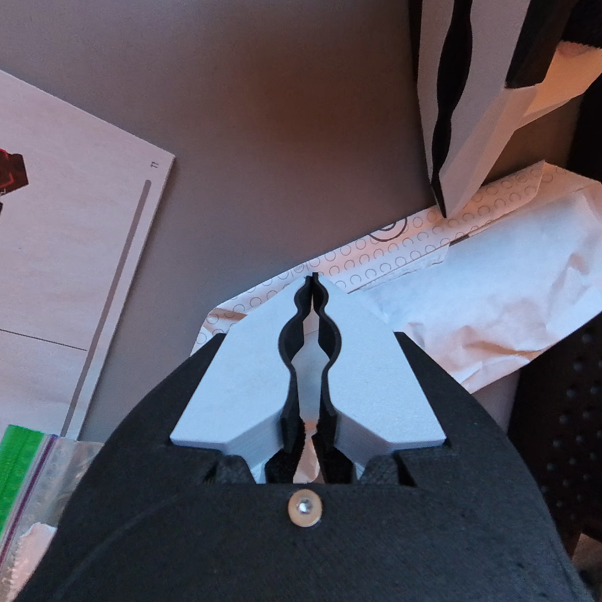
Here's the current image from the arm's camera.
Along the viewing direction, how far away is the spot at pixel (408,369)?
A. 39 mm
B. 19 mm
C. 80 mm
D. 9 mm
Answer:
C
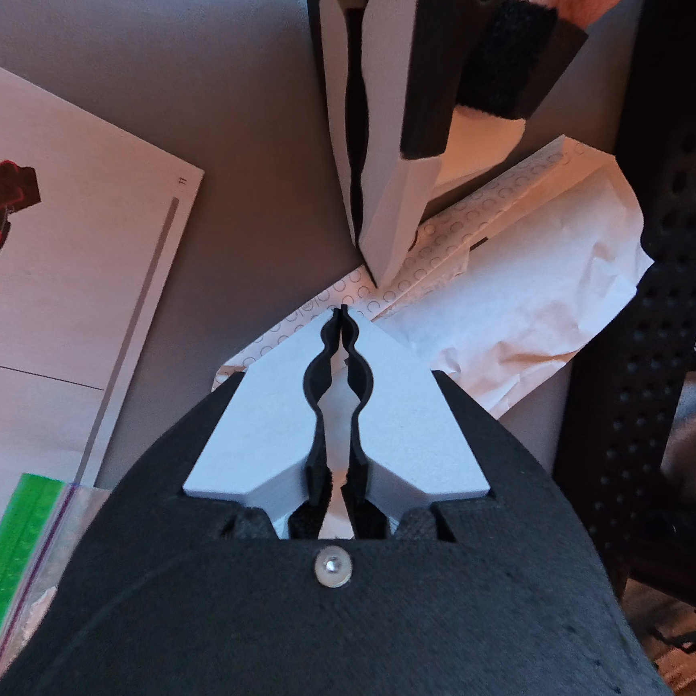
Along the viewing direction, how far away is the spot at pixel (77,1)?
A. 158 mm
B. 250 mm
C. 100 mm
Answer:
C
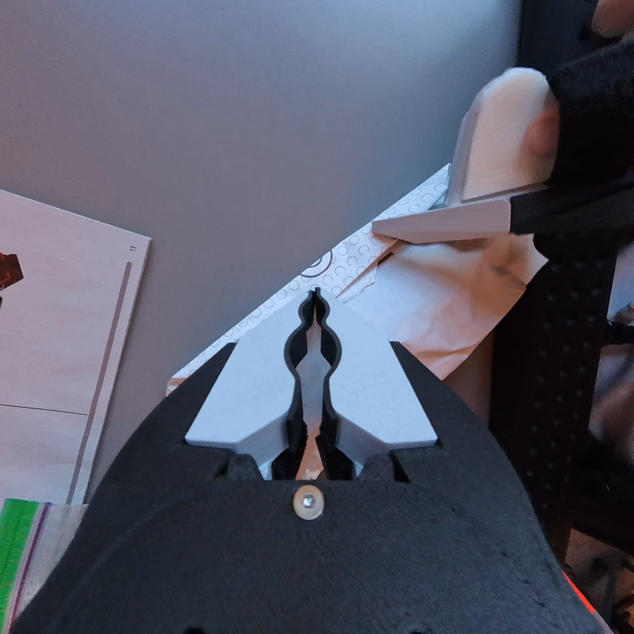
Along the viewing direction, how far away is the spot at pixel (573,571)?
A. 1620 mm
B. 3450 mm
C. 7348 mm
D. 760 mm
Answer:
A
